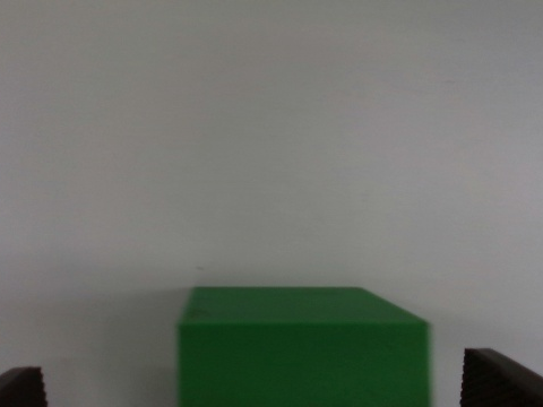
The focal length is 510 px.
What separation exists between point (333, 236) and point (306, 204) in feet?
0.042

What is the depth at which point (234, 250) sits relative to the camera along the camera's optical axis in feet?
0.502

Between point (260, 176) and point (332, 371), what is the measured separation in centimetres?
6.4

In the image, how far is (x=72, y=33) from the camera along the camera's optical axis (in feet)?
0.491

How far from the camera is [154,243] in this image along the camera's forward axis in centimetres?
15.3

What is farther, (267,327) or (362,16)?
(362,16)

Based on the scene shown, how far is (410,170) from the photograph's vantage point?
153mm

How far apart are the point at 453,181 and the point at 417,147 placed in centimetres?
1.5

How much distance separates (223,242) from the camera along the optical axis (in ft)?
0.501

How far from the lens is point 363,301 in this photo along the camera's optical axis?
0.445 feet

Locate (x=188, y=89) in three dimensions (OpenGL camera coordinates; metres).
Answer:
(-0.024, 0.033, -0.151)

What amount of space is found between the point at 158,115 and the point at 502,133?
102 mm

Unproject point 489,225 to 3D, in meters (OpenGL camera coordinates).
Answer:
(0.066, -0.007, -0.154)

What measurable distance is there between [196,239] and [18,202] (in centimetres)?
5.3

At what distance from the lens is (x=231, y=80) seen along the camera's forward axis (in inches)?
5.93

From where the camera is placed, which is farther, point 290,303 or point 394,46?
point 394,46

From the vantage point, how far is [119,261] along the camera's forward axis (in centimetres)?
15.3

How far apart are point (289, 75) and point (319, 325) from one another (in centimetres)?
7.7

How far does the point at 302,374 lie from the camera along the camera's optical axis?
0.108 meters

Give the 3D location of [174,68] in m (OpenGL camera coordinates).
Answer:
(-0.028, 0.039, -0.150)
